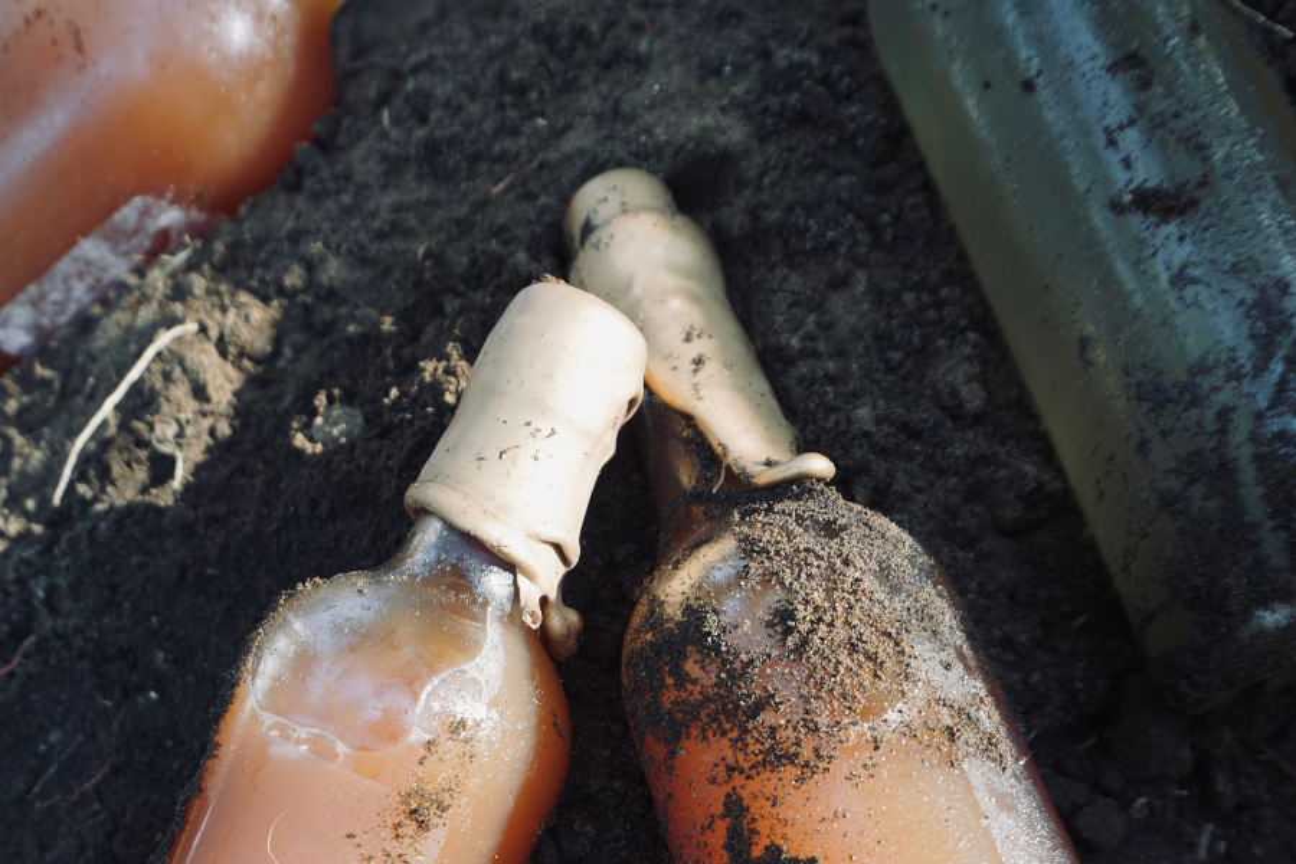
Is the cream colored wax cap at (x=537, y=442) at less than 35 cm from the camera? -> yes
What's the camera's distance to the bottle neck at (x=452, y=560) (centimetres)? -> 17.6 cm.
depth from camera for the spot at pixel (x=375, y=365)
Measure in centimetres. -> Its depth is about 24.7 cm.
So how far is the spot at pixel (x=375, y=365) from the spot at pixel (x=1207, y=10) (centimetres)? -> It comes to 20.4 cm.
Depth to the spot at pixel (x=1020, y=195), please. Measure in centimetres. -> The depth is 21.5 cm.
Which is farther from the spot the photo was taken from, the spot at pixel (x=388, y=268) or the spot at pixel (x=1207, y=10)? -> The spot at pixel (x=388, y=268) is further.
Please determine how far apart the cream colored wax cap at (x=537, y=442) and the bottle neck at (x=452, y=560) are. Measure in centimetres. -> roughly 2.7 cm
